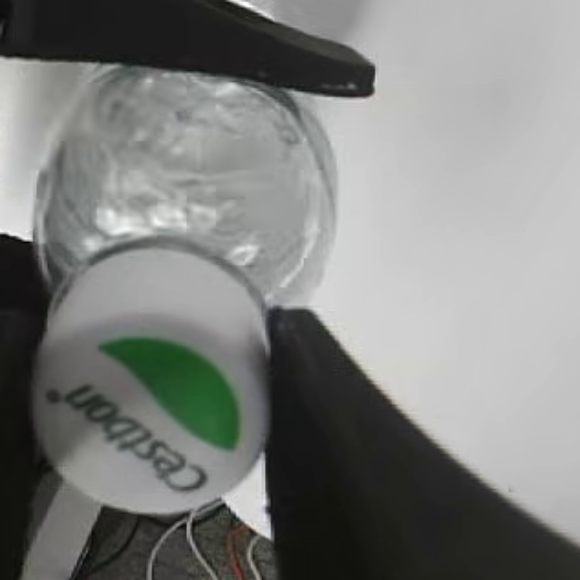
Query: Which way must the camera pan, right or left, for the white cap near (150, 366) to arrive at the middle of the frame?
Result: left
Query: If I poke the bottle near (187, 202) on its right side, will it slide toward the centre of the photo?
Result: no
